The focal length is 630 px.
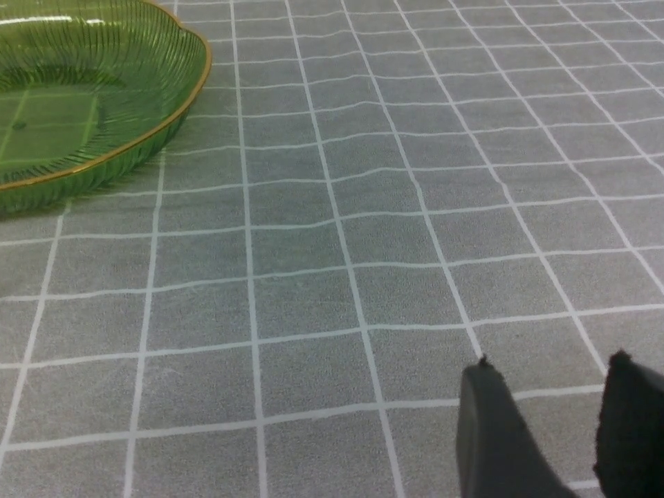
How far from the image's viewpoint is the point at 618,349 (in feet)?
0.87

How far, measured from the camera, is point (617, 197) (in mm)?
343

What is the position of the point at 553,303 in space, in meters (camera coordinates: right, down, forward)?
(0.099, 0.024, 0.285)

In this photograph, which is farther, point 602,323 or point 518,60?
point 518,60

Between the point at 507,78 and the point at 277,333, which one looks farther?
the point at 507,78

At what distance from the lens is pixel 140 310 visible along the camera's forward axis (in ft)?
0.93

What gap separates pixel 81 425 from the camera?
240 mm

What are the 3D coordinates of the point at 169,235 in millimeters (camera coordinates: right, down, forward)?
(-84, -7, 320)

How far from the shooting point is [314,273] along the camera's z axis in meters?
0.30

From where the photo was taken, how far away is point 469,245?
0.31 m

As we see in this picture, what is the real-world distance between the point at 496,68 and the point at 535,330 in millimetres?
246

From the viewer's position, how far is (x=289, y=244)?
1.032 ft

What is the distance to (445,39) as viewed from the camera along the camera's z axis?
0.49m

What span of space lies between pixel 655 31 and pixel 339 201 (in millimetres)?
321

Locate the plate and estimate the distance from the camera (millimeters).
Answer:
(18, 118), 402 millimeters

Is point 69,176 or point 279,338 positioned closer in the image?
point 279,338

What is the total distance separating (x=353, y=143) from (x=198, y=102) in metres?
0.12

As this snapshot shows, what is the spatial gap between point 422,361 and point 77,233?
0.616ft
